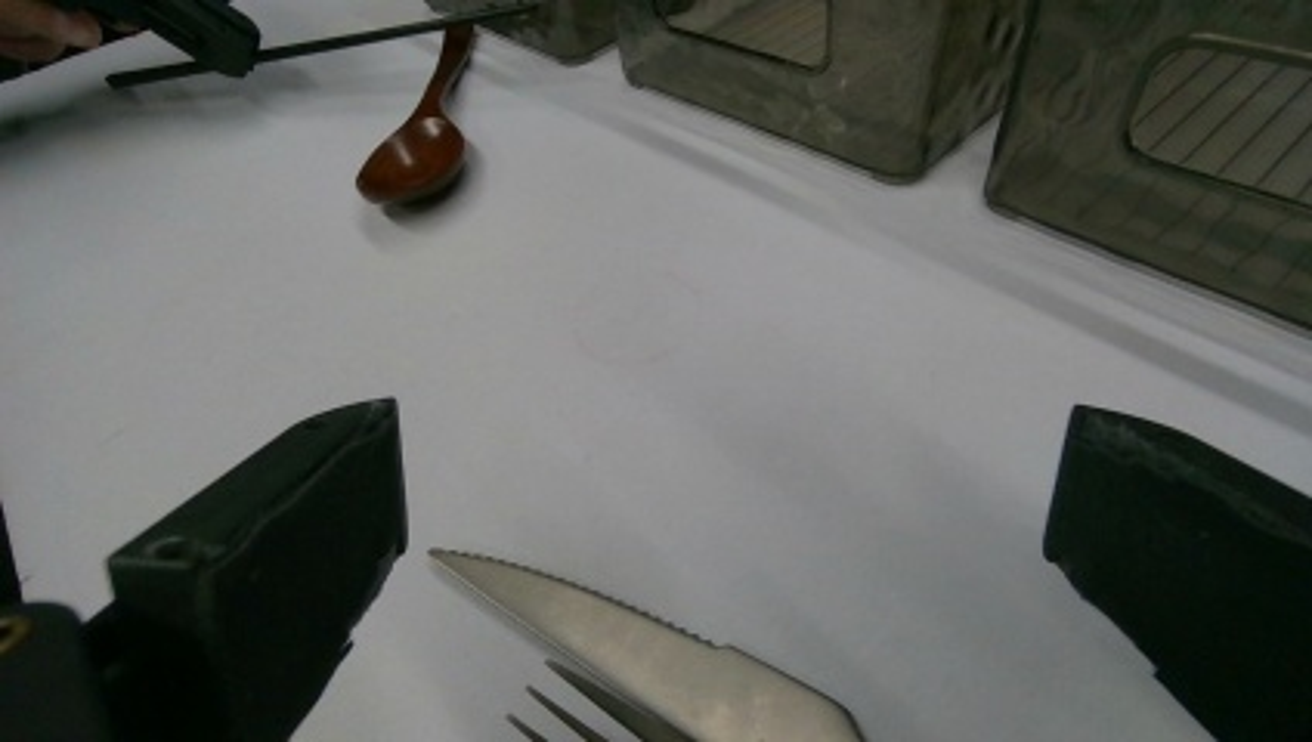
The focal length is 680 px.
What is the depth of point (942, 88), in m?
0.21
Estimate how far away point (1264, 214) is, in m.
0.16
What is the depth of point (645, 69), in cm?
28.6
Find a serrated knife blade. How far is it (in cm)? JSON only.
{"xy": [731, 700], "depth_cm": 13.0}
